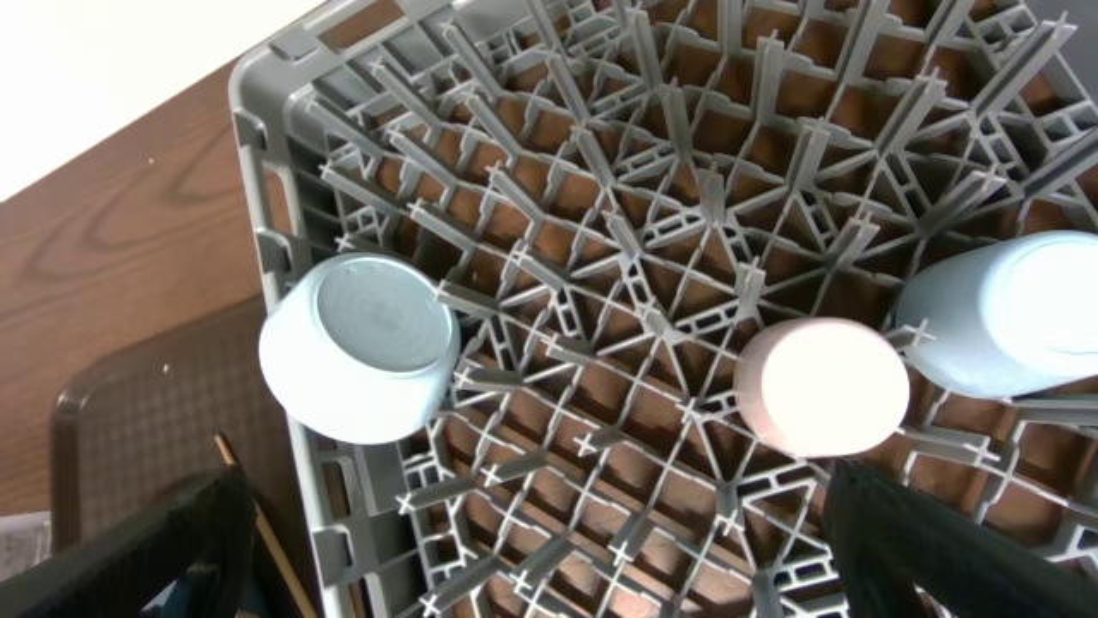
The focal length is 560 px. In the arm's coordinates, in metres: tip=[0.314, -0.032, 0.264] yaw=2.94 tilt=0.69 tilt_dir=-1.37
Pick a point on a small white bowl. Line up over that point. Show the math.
Small white bowl: pixel (361, 337)
Where the gripper would land: (678, 445)
Error right in the picture: about -0.156 m
Error up in the picture: about 0.058 m
Picture right, in the arm's axes = (cos(yaw), sin(yaw)) = (cos(2.94), sin(2.94)) = (-0.980, 0.200)
Picture up, in the arm's axes = (-sin(yaw), cos(yaw)) = (-0.200, -0.980)
Move = error right * picture right + error up * picture up = -0.156 * (-0.980, 0.200) + 0.058 * (-0.200, -0.980) = (0.141, -0.088) m
Goal = tip + move = (0.314, -0.032) + (0.141, -0.088) = (0.455, -0.120) m
Distance to move = sqrt(0.141^2 + (-0.088)^2) = 0.166 m
Already lined up (within 0.02 m)? 0.166 >= 0.02, so no
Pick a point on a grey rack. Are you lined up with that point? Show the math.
Grey rack: pixel (664, 174)
Where the gripper would land: (678, 445)
Error right in the picture: about -0.001 m
Error up in the picture: about 0.175 m
Picture right, in the arm's axes = (cos(yaw), sin(yaw)) = (cos(2.94), sin(2.94)) = (-0.980, 0.200)
Picture up, in the arm's axes = (-sin(yaw), cos(yaw)) = (-0.200, -0.980)
Move = error right * picture right + error up * picture up = -0.001 * (-0.980, 0.200) + 0.175 * (-0.200, -0.980) = (-0.034, -0.172) m
Goal = tip + move = (0.314, -0.032) + (-0.034, -0.172) = (0.280, -0.204) m
Distance to move = sqrt((-0.034)^2 + (-0.172)^2) = 0.175 m
Lined up (within 0.02 m)? 0.175 >= 0.02, so no
